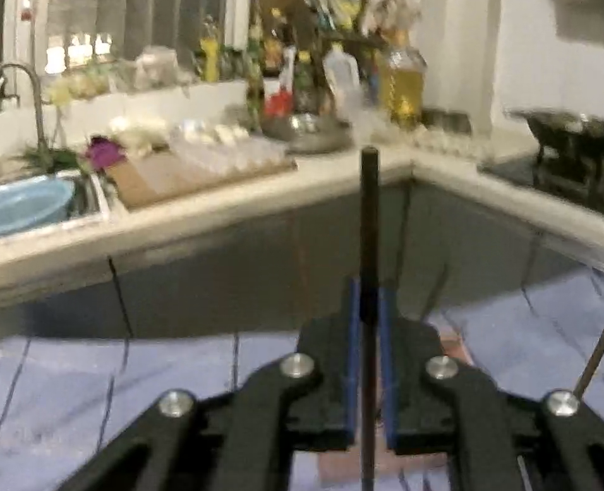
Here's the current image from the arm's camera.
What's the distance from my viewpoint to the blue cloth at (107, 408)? 0.401 meters
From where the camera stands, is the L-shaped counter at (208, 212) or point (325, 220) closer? The L-shaped counter at (208, 212)
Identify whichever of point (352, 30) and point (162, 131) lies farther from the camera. Point (352, 30)
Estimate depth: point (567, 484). 0.045 meters
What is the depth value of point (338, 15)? 1.063 meters
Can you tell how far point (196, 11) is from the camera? 1.166 meters
